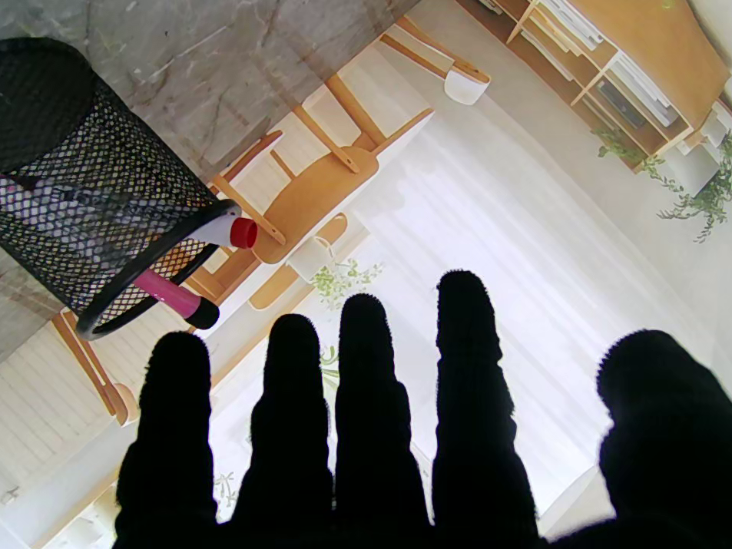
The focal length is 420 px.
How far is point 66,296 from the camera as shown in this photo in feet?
0.578

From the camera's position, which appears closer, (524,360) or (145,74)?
(145,74)

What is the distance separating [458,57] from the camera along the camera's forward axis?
510 mm

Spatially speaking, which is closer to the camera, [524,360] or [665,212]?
[524,360]

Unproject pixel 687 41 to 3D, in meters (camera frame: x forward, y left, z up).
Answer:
(0.538, -0.433, 0.314)

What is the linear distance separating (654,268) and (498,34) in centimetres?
34.3

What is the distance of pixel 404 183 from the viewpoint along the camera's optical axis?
1.589 feet

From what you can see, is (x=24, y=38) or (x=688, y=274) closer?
(x=24, y=38)

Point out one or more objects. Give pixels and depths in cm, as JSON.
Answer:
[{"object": "pink marker", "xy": [168, 294], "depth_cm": 22.5}, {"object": "red-capped pen", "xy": [233, 232], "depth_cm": 18.8}]

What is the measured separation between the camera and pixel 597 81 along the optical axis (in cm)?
50.7

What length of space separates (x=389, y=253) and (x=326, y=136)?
15.6 centimetres

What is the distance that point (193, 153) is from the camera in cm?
38.5

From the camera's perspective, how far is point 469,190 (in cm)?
48.4

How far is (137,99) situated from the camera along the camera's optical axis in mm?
254

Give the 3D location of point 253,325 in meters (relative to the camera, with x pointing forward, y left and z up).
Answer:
(0.479, 0.125, -0.057)

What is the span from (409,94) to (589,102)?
224 mm

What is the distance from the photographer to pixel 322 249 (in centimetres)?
47.5

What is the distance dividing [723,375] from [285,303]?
0.535 metres
